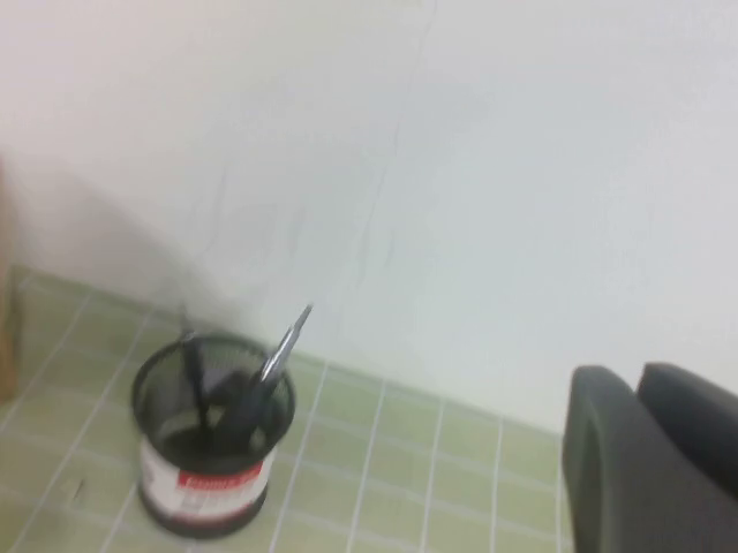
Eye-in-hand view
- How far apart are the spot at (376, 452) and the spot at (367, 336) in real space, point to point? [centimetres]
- roughly 9.3 centimetres
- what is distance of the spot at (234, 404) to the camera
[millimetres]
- roughly 423 millimetres
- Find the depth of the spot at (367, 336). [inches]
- roughly 22.6 inches
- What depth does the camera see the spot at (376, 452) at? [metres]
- roughly 0.540 metres
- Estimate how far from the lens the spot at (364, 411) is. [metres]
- roughly 0.567 metres
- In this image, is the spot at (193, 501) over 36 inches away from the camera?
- no
